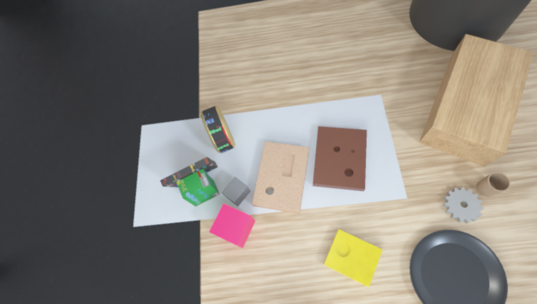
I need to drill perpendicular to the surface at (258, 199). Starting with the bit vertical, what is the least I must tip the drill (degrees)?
~0°
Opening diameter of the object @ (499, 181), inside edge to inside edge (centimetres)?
~2.8 cm
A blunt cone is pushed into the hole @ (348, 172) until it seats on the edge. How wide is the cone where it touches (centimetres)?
~1.6 cm
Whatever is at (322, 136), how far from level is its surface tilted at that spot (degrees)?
~0°
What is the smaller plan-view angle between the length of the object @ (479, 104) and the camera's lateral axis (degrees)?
~63°
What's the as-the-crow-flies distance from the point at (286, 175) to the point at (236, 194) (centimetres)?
~9.5 cm
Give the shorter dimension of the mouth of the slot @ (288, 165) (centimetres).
~1.7 cm
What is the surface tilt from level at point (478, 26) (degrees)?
~89°
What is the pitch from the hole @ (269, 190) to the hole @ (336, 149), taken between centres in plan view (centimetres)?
~14.3 cm
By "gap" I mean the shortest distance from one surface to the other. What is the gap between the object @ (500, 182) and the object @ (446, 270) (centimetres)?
~7.4 cm
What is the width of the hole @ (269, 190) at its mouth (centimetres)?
~1.5 cm
